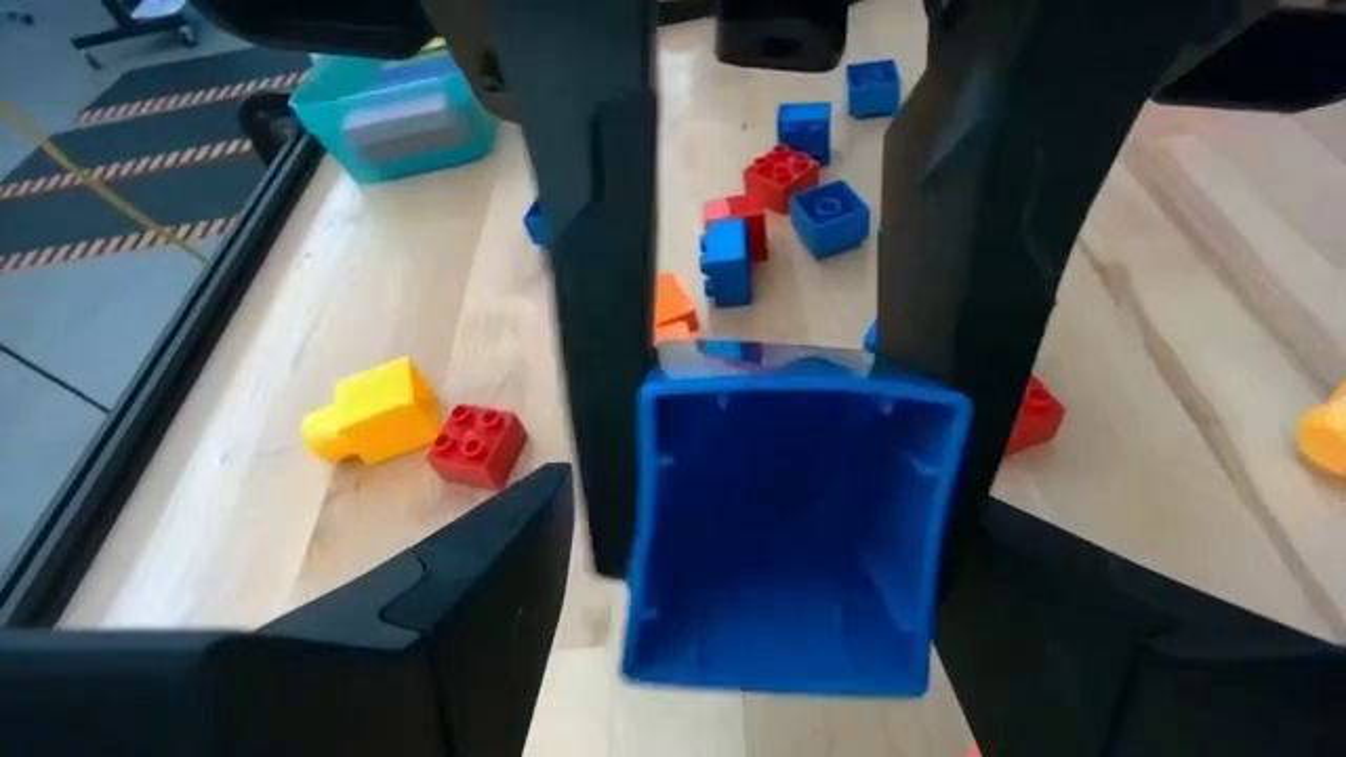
**Question:** Given the red block seen at 478,442, is the small blue cube block seen at 871,76 left or right of it in the image?
**Answer:** right

**Question:** When the small blue cube block seen at 871,76 is moved over to the red block seen at 478,442, does it end up farther from the camera or closer to it?
**Answer:** closer

**Question:** When the small blue cube block seen at 871,76 is moved to the red block seen at 478,442, is the motion up or down in the image?
**Answer:** down

**Question:** So the gripper opens to 0.7 in. Is the red block seen at 478,442 too wide for it? Return a boolean.
**Answer:** true

